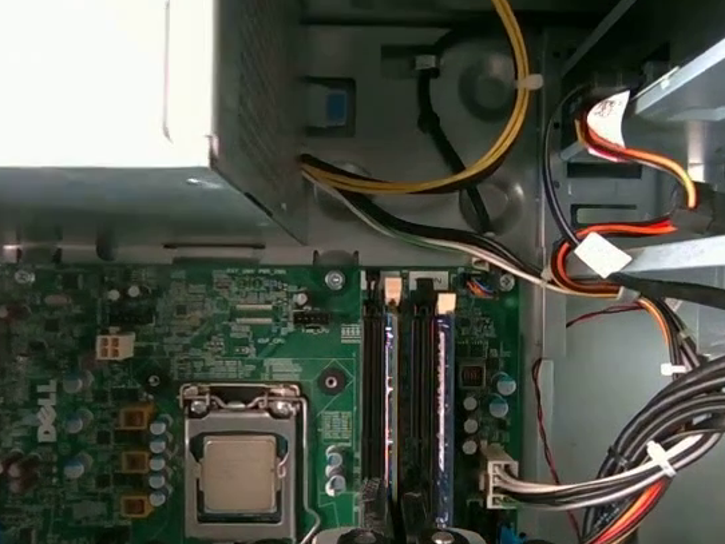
**Between the ram at <443, 409> and the surface at <706, 10>, which is at greater depth? Answer in a sentence.**
The ram at <443, 409> sits farther back.

**Need depth of the surface at <54, 444> from the camera. Tell me briefly.**
About 0.221 metres.

**Looking at this photo, would you say the surface at <448, 330> is nearer to the camera than the surface at <142, 11>?**
No.

**How far is the surface at <146, 24> from where the picture was taken? Answer in a sentence.**
It's roughly 0.084 metres from the lens.

**Work out whether the surface at <68, 124> or the surface at <595, 253> is the more distant one. Answer in a sentence.**
The more distant is the surface at <595, 253>.

